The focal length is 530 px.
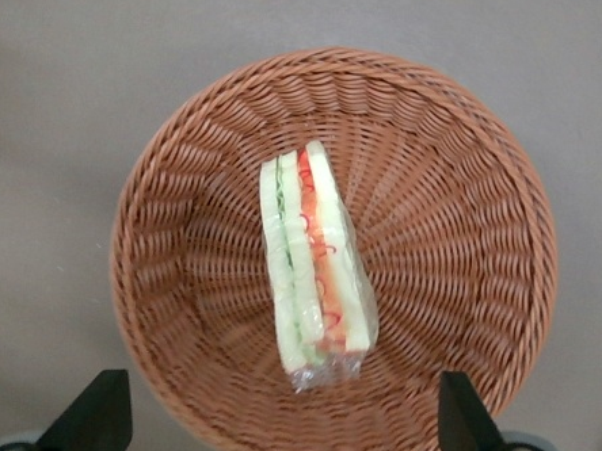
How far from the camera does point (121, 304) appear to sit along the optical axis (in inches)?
14.28

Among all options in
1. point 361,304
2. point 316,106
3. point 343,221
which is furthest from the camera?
point 316,106

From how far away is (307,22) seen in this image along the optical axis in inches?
14.65

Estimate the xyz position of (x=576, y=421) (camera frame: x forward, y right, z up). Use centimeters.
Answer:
(40.8, 21.9, -15.6)

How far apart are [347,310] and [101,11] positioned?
0.280m

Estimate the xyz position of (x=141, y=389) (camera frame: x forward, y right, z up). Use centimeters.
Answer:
(42.8, -12.6, -13.0)

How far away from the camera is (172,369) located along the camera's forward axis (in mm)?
378

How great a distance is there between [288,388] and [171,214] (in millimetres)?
157

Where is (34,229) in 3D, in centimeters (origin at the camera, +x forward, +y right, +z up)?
(41.3, -20.4, -0.3)

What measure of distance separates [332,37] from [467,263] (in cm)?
19.0

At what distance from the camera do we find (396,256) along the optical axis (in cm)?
37.8

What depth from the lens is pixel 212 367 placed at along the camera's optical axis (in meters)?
0.397

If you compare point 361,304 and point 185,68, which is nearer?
point 361,304

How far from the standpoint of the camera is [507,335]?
352 mm

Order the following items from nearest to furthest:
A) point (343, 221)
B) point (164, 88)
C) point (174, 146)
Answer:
point (343, 221)
point (174, 146)
point (164, 88)

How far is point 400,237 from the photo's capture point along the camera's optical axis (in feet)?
1.231

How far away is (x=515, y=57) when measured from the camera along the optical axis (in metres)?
0.365

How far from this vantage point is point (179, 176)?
36.2 centimetres

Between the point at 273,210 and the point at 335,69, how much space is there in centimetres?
9.5

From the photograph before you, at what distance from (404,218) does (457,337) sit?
0.098 m

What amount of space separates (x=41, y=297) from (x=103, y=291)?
0.164 ft

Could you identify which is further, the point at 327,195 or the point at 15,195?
the point at 15,195

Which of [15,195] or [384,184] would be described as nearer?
[384,184]
